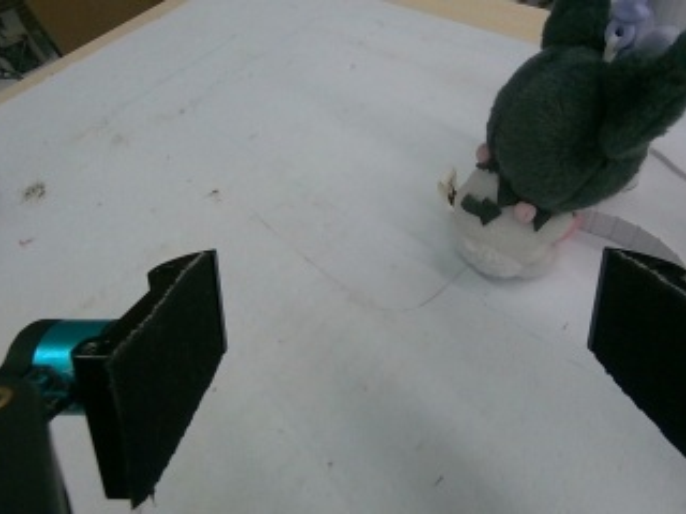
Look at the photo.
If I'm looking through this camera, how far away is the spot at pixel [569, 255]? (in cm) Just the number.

22.7

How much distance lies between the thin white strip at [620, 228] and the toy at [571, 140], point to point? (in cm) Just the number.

8.8

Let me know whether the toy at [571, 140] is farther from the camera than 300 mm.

no

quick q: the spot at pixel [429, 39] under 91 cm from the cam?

yes

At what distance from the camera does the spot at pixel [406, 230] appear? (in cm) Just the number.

25.8

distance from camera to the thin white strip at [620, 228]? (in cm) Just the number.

22.0

